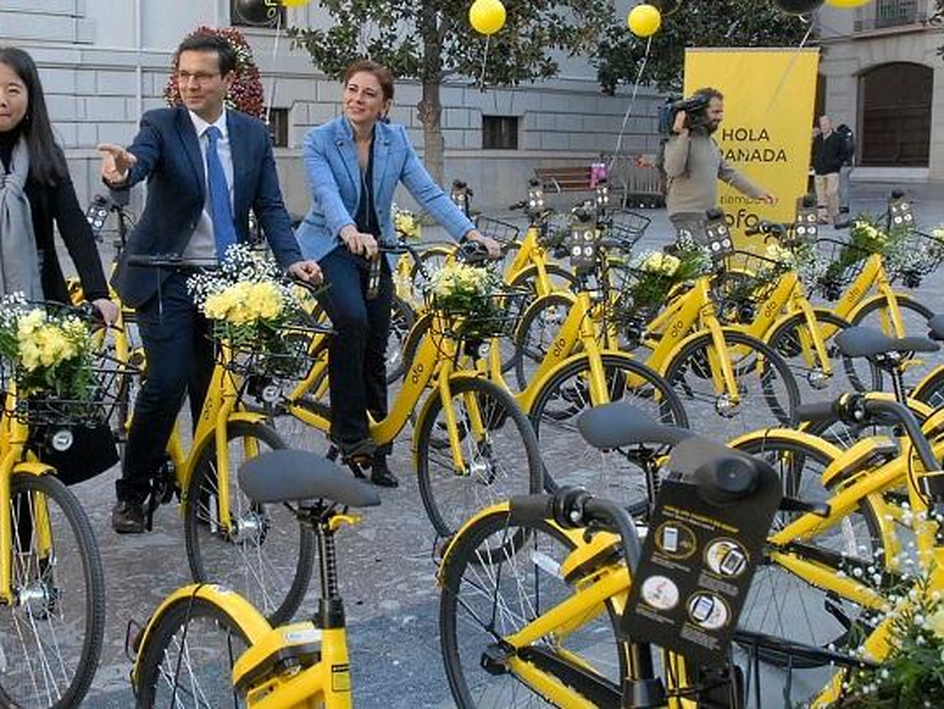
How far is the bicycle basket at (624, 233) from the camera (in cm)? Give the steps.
Edge pixels: (606, 222), (651, 222)
True size ≈ 29.3 cm
Size in the image = 651 - 606 = 45 px
Focal length ≈ 1280 px
Depth = focal length × true size / size in the image = 1280 × 29.3 / 45 = 833.4 cm
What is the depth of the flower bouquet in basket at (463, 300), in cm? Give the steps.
Edge pixels: (429, 302), (508, 302)
True size ≈ 30.1 cm
Size in the image = 508 - 429 = 79 px
Depth = focal length × true size / size in the image = 1280 × 30.1 / 79 = 487.7 cm
